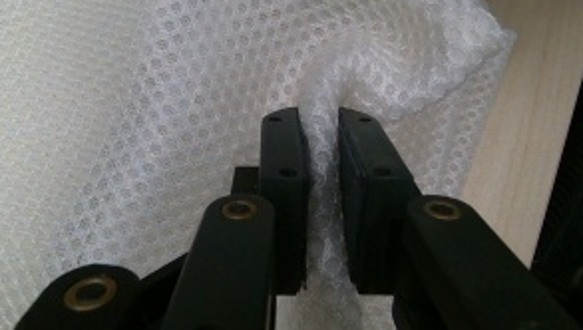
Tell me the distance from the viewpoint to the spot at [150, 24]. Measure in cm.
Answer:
11.5
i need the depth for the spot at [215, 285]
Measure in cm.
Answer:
5.9
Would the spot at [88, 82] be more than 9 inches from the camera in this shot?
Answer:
No
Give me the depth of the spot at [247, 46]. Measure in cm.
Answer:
11.7
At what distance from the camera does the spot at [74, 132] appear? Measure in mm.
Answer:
126
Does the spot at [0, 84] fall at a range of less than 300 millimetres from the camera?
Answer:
Yes
